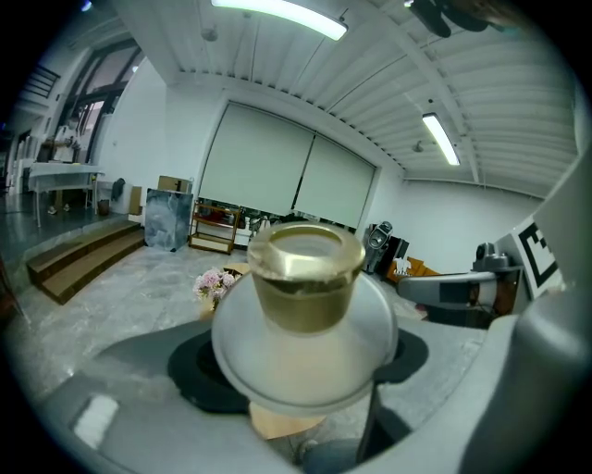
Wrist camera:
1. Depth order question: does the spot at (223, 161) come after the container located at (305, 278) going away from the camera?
yes
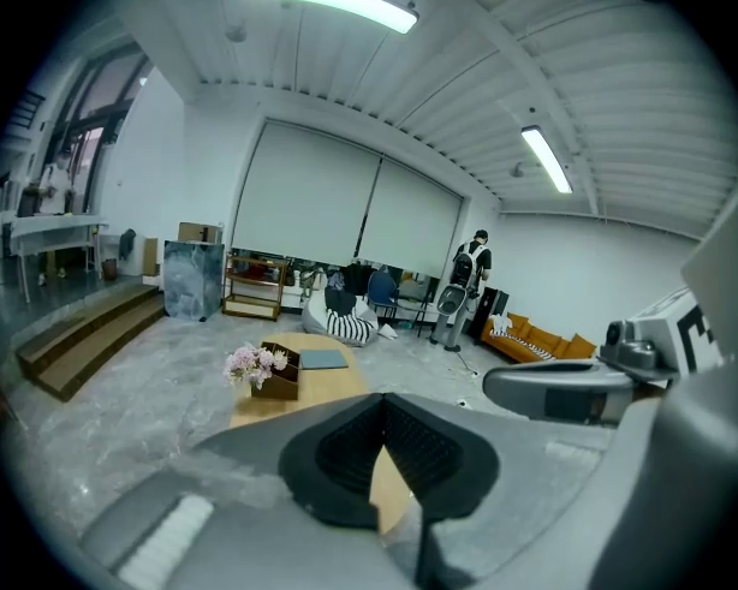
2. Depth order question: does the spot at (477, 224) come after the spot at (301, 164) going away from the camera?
yes
